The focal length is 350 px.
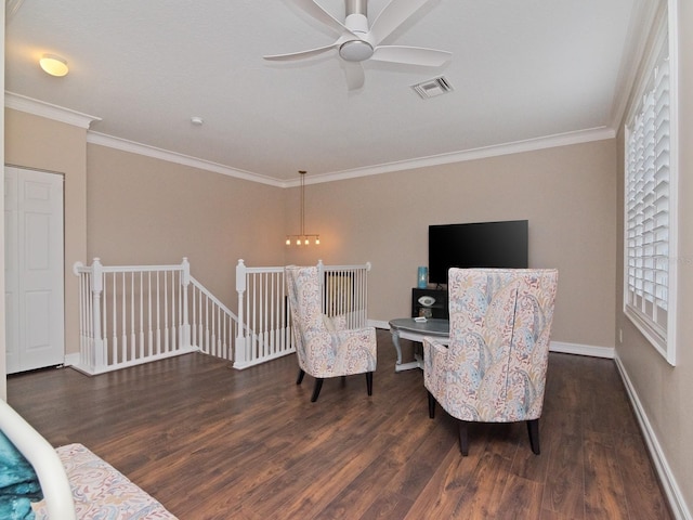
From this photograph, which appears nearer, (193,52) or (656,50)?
(656,50)

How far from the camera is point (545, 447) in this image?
2.23 metres

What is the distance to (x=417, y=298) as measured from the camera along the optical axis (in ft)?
17.0

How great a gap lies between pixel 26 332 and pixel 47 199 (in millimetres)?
1356

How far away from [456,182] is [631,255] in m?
2.51

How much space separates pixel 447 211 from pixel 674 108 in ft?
11.3

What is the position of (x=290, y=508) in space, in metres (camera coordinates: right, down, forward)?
(-0.27, 1.19, 1.70)

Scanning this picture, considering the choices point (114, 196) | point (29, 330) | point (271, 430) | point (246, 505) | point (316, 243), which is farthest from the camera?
point (316, 243)

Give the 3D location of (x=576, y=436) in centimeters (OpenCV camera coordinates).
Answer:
(154, 118, 237)

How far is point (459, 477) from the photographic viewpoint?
1.93 meters

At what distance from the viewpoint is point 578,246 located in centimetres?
429

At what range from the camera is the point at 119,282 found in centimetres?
459

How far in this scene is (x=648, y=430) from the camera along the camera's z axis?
2223 millimetres

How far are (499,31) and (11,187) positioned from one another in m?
4.48

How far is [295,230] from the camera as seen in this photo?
22.6ft

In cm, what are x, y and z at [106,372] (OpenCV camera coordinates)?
(-244, 114, 360)

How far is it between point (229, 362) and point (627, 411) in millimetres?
3700

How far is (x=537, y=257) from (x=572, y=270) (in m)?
0.41

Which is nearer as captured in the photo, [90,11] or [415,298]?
[90,11]

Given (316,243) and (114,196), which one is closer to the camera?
(114,196)

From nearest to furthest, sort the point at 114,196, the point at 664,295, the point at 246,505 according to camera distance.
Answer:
the point at 246,505
the point at 664,295
the point at 114,196

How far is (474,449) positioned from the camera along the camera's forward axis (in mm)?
2215

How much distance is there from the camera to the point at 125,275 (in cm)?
423
